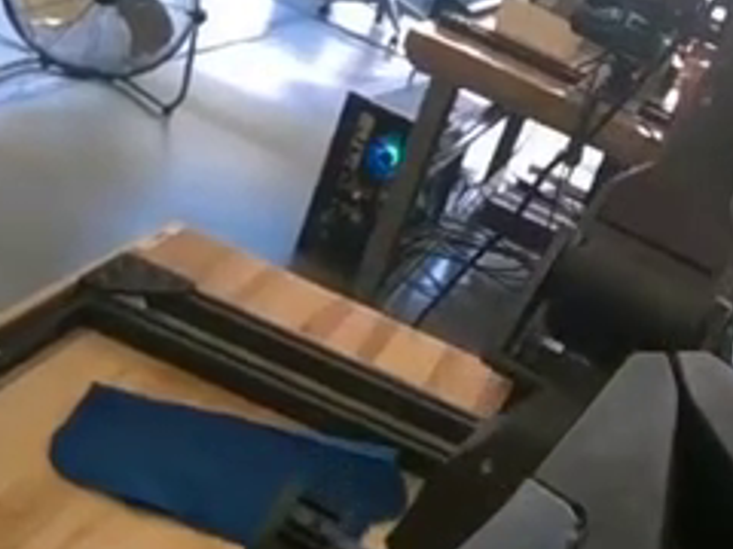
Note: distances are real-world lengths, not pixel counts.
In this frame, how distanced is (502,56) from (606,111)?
0.252m

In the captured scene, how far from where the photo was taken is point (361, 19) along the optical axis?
183.00 inches

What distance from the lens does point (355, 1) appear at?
4.612m

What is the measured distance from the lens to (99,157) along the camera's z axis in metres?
3.039

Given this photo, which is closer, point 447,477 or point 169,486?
point 447,477

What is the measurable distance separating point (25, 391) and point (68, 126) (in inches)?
102.82

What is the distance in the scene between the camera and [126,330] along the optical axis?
2.471ft

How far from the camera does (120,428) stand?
2.191ft

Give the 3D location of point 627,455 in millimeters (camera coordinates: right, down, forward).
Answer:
(20, 14, 77)

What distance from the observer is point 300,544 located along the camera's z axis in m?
0.456

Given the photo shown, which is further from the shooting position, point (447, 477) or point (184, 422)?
point (184, 422)

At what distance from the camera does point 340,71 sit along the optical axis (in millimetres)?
4387

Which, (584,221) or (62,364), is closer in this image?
(584,221)

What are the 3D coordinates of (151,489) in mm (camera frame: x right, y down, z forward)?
(-120, 125, 632)

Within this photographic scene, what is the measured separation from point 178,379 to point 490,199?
229.1 cm

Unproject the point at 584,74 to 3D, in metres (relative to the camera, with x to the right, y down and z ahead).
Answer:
(0.441, -0.407, 1.957)

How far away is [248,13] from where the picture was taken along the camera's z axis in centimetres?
443.6

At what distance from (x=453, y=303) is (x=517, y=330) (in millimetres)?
2280

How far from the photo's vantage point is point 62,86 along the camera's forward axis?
338.1cm

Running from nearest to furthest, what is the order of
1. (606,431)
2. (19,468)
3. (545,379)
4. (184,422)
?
(606,431)
(545,379)
(19,468)
(184,422)

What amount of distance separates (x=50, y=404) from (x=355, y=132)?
2033 mm

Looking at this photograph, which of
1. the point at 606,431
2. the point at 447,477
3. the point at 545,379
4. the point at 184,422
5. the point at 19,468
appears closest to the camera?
the point at 606,431

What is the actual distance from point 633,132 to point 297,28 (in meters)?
3.071
